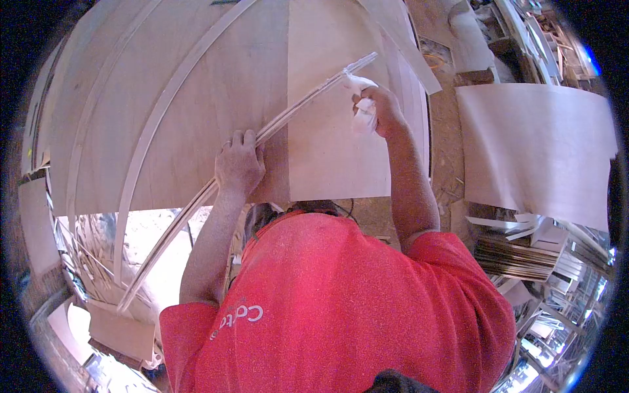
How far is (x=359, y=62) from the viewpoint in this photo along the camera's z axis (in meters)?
0.388

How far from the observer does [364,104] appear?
0.357 metres

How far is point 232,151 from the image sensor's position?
370 millimetres

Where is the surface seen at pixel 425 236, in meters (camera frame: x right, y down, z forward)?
(0.205, 0.062, 0.331)

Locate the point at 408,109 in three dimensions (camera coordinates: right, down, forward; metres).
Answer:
(0.262, -0.265, 0.478)

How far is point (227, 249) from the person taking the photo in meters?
0.348

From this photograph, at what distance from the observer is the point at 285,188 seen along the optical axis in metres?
0.472

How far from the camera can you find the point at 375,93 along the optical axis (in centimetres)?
33.8

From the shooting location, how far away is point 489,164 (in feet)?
4.168

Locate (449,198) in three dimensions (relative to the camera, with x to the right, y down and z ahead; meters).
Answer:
(1.237, -0.048, 1.556)

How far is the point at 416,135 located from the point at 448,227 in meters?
1.546

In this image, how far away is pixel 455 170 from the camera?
143.8 centimetres

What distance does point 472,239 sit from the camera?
5.524ft

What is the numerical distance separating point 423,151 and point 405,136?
22.7 cm
